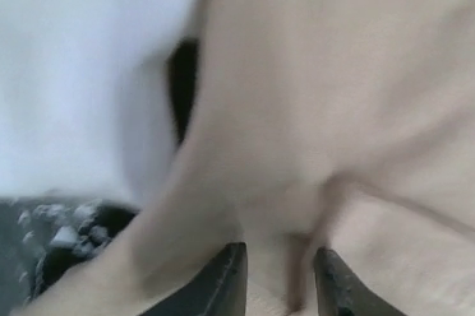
- If you covered the left half of this photo with your hand, would most of the tan t-shirt at <452, 114> still be visible?
A: yes
B: no
- A
- Moving the cream-white t-shirt at <17, 24> away from the photo's centre by pulling: which side is the puller on, left or right?
A: left
B: right
- A
- To remove the part of the tan t-shirt at <452, 114> from the shot by discarding one half, left or right, which half goes?
A: left
B: right
- B
